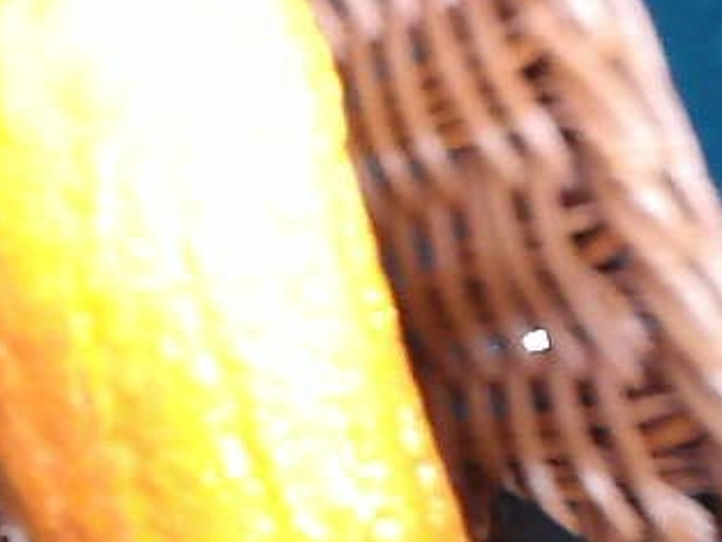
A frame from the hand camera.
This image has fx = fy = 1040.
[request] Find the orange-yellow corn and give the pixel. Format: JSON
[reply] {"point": [181, 367]}
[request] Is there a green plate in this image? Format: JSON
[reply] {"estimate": false}
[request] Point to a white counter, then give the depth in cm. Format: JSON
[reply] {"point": null, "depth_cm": null}
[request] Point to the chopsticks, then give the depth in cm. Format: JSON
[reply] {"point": null, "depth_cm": null}
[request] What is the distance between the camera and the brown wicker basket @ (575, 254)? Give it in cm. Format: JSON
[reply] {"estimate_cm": 12.1}
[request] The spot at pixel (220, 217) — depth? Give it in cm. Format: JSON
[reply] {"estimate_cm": 9.4}
